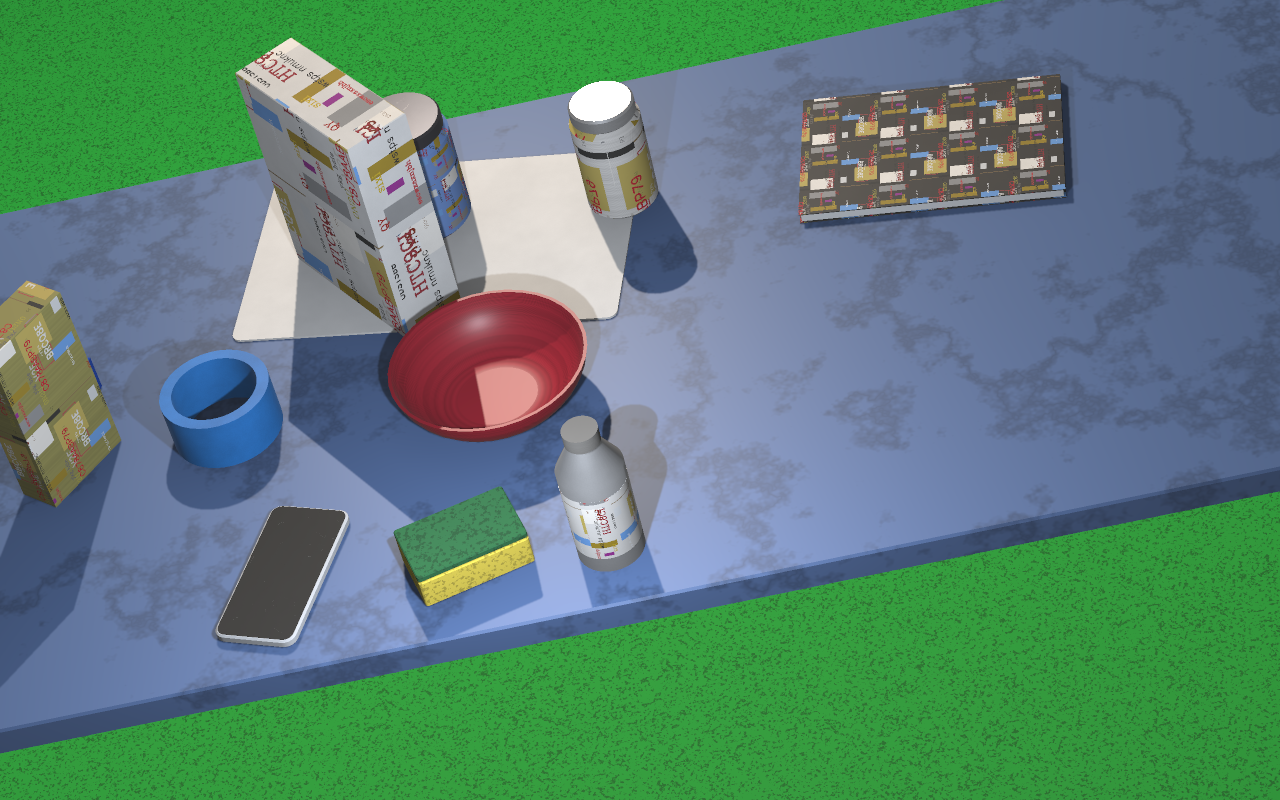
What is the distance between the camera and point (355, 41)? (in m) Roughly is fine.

About 4.7 meters.

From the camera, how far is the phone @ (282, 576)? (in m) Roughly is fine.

Roughly 2.7 meters.

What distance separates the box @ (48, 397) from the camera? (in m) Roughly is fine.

Depth: 2.7 meters.

